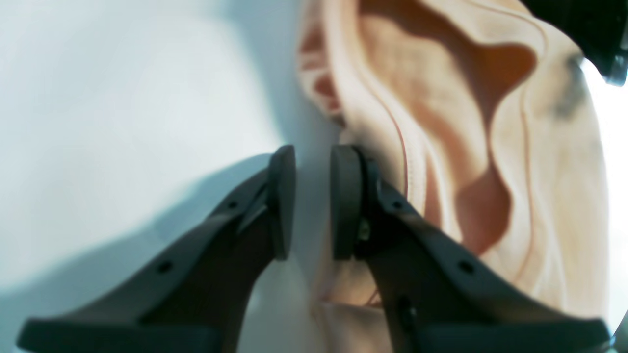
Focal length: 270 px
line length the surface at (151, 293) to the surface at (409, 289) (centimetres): 6
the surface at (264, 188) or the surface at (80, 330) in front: surface at (80, 330)
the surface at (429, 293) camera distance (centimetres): 6
